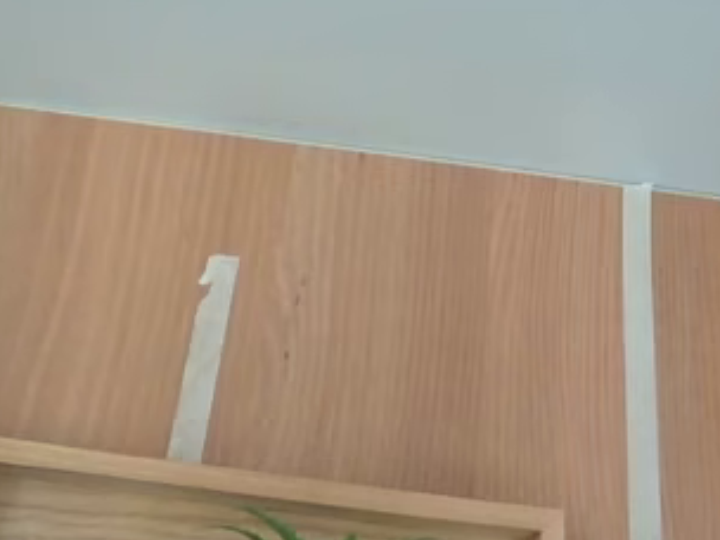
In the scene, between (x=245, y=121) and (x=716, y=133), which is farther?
(x=245, y=121)

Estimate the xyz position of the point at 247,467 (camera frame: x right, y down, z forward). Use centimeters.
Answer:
(-3.9, 7.0, 32.0)

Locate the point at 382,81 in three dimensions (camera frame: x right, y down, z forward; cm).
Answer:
(0.9, -7.1, 36.1)

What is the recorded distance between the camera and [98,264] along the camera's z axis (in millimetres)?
360

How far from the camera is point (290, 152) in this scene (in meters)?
0.39

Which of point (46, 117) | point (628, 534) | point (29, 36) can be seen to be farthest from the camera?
point (46, 117)

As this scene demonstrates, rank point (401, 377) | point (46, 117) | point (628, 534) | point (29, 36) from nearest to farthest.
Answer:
point (628, 534), point (401, 377), point (29, 36), point (46, 117)

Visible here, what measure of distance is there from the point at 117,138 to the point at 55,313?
0.271ft

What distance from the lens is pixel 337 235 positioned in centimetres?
37.1

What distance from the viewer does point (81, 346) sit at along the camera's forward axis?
1.121ft

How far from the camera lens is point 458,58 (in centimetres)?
34.5

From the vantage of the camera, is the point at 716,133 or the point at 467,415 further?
the point at 716,133

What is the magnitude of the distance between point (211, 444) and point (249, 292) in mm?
63

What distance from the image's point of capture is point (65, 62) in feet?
1.23

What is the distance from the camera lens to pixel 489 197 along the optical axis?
38.4cm

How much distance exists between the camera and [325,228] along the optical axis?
372 millimetres

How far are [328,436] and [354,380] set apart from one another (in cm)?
2.4

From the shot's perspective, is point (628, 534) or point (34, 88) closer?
point (628, 534)

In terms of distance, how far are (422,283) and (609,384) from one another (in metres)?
0.08

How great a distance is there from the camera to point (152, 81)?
0.38 m

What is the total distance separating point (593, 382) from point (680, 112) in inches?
4.27

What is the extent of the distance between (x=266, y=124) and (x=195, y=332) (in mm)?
96

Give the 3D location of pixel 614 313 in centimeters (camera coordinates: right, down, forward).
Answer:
(10.0, 1.7, 35.8)
